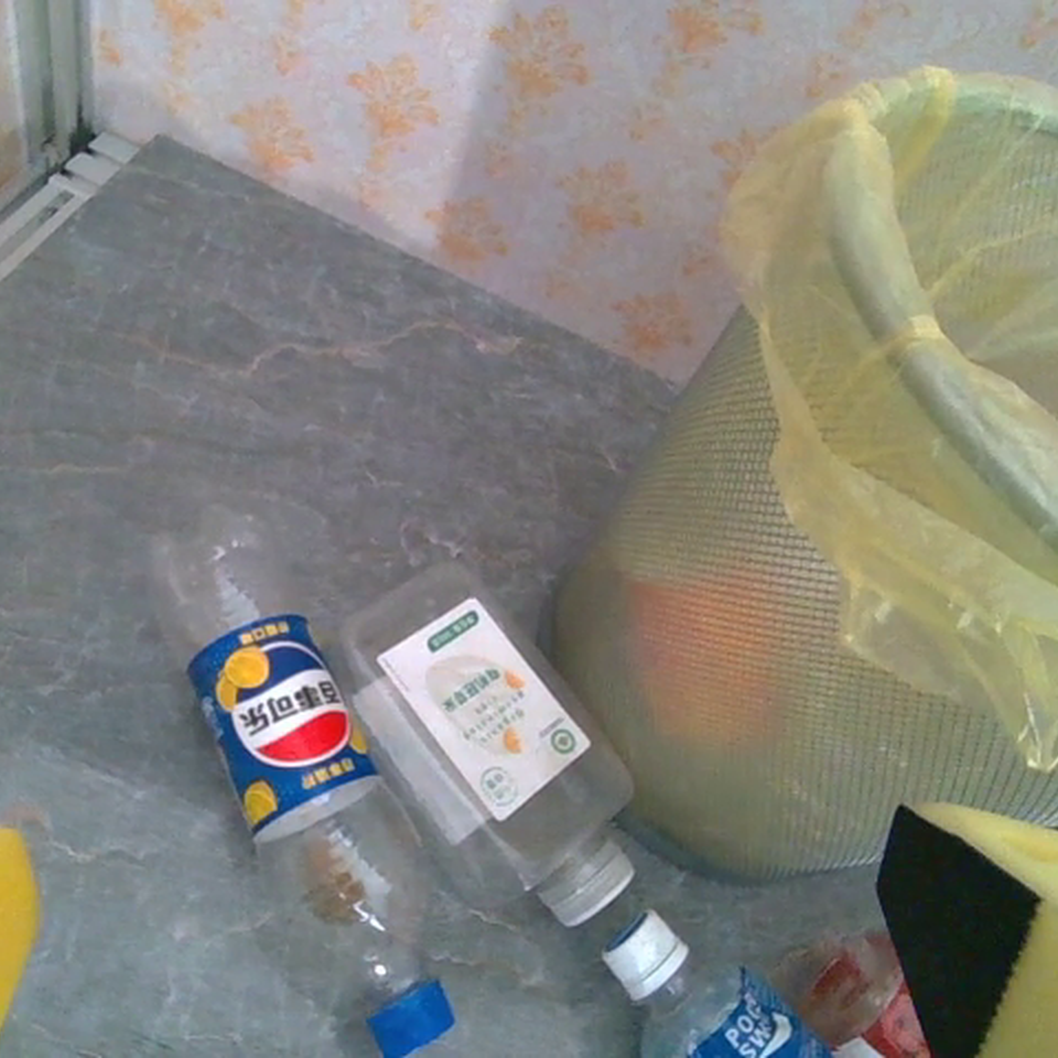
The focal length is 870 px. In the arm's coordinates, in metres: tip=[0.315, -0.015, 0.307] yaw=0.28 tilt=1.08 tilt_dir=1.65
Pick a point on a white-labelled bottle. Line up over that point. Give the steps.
White-labelled bottle: pixel (488, 739)
Spot straight below the gripper: (192, 1039)
Offset right in the picture ≈ 0.103 m
Offset up in the picture ≈ 0.112 m
Picture right, in the arm's axes = (cos(yaw), sin(yaw)) = (cos(0.28), sin(0.28)) = (0.961, 0.276)
Picture up, in the arm's axes = (-sin(yaw), cos(yaw)) = (-0.276, 0.961)
Move = offset right × picture right + offset up × picture up = 0.103 × (0.961, 0.276) + 0.112 × (-0.276, 0.961) = (0.068, 0.136) m
Goal = tip + move = (0.315, -0.015) + (0.068, 0.136) = (0.383, 0.121) m
Distance to move = √(0.068² + 0.136²) = 0.152 m
Lined up to begin with (within 0.02 m)? 0.152 ≥ 0.02, so no
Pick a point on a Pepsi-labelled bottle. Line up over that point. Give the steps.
Pepsi-labelled bottle: pixel (281, 728)
Spot straight below the gripper: (192, 1039)
Offset right in the picture ≈ 0.013 m
Offset up in the picture ≈ 0.103 m
Picture right, in the arm's axes = (cos(yaw), sin(yaw)) = (cos(0.28), sin(0.28)) = (0.961, 0.276)
Picture up, in the arm's axes = (-sin(yaw), cos(yaw)) = (-0.276, 0.961)
Move = offset right × picture right + offset up × picture up = 0.013 × (0.961, 0.276) + 0.103 × (-0.276, 0.961) = (-0.016, 0.103) m
Goal = tip + move = (0.315, -0.015) + (-0.016, 0.103) = (0.299, 0.088) m
Distance to move = √((-0.016)² + 0.103²) = 0.104 m
Lined up to begin with (within 0.02 m)? 0.104 ≥ 0.02, so no
